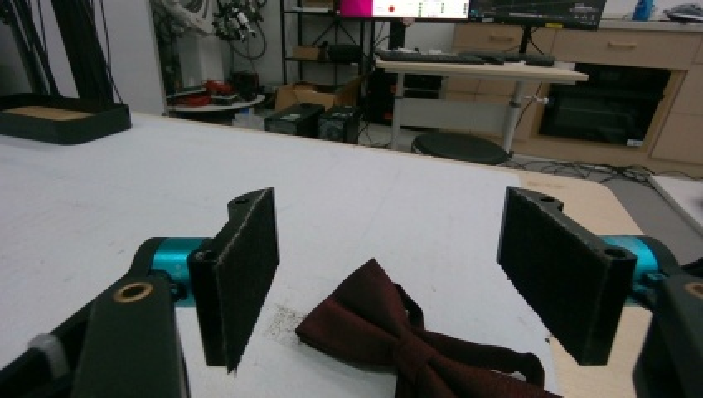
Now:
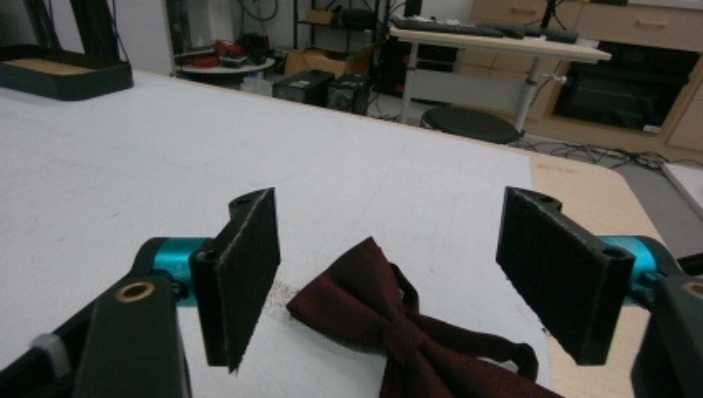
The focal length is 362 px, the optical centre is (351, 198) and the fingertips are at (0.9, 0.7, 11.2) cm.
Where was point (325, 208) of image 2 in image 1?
[326, 234]
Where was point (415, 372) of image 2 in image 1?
[425, 386]
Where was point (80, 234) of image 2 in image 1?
[86, 273]
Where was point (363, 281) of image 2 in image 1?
[369, 301]
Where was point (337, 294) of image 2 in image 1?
[344, 315]
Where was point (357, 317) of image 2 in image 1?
[365, 337]
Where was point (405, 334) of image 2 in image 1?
[414, 349]
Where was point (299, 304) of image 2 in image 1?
[307, 328]
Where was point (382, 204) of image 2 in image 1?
[381, 228]
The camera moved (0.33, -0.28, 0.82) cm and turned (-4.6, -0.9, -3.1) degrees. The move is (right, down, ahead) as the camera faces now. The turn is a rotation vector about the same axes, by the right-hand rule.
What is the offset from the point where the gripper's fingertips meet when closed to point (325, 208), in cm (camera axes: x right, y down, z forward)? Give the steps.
Same point in image 1: (326, 234)
Lens distortion: small
Corrected for the turn = (326, 234) rotated by (4.6, 0.9, 3.1) degrees = (331, 204)
Parallax in x = 331 − 325 = 6 px, too small to triangulate
Depth by eye ≈ 27.0 cm
Right of the camera = (x − centre x) × depth ÷ focal length = (325 − 351) × 27.0 ÷ 362 = -1.9 cm
Down from the camera = (y − centre y) × depth ÷ focal length = (208 − 198) × 27.0 ÷ 362 = 0.7 cm
From the fingertips = (right, down, depth) − fingertips = (-1.9, 0.7, 27.0) − (0.9, 0.7, 11.2) = (-2.8, 0.0, 15.8) cm
Between the fingers? no
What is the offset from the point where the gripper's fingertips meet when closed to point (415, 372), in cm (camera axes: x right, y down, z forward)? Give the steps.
Same point in image 1: (425, 386)
Lens distortion: small
Corrected for the turn = (425, 386) rotated by (4.6, 0.9, 3.1) degrees = (419, 355)
Parallax in y = 355 − 372 = -17 px
Pixels from centre = 355 − 198 = 157 px
Depth = (focal length × move down − pixels from centre × move ahead) ÷ parallax = (362 × (-0.28) − 157 × 0.82) ÷ (-17) = (-101.36 − 128.74) ÷ (-17) = -230.1 ÷ (-17) = 13.5 cm
Right of the camera = (x − centre x) × depth ÷ focal length = (415 − 351) × 13.5 ÷ 362 = 2.4 cm
Down from the camera = (y − centre y) × depth ÷ focal length = (372 − 198) × 13.5 ÷ 362 = 6.5 cm
From the fingertips = (right, down, depth) − fingertips = (2.4, 6.5, 13.5) − (0.9, 0.7, 11.2) = (1.5, 5.8, 2.3) cm
Between the fingers? no
